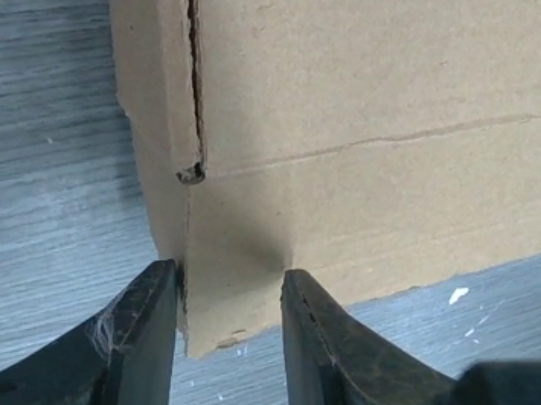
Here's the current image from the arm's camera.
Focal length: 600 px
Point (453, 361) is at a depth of 29 centimetres.
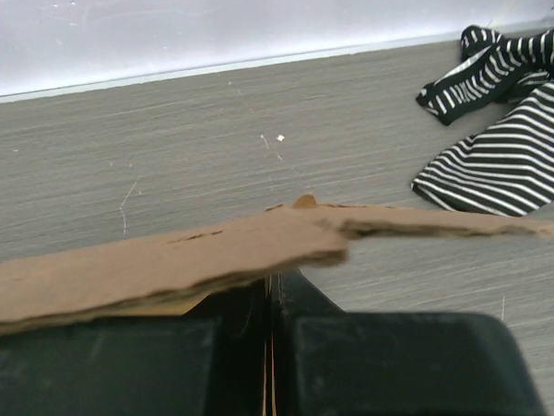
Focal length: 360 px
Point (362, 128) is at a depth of 39 centimetres.
